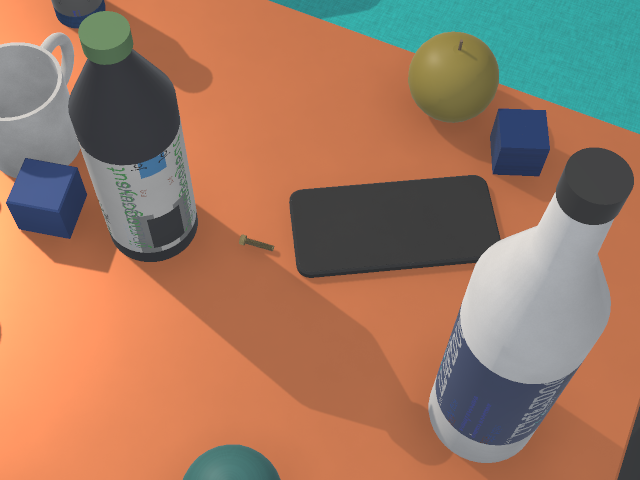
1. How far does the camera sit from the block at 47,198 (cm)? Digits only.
70
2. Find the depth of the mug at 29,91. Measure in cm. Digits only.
78
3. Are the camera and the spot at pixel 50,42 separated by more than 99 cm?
nope
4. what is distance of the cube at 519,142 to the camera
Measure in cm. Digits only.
74
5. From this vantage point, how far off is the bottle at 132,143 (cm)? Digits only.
59
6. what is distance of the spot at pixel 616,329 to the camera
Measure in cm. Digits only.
71
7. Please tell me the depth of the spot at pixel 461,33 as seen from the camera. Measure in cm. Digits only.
76
